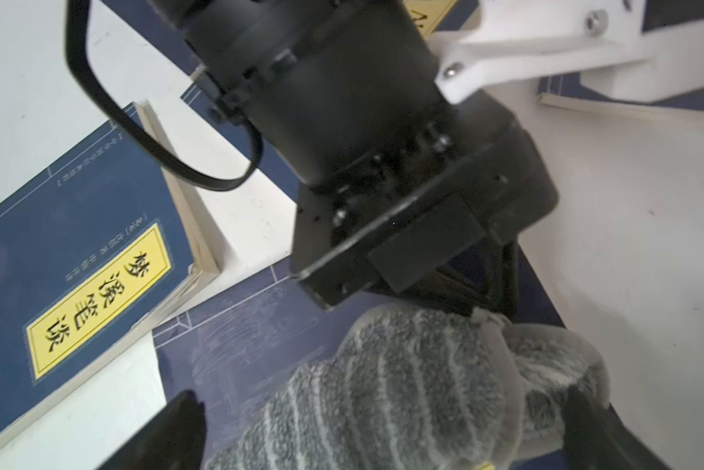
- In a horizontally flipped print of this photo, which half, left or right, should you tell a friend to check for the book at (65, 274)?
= right
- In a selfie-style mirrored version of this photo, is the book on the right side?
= yes
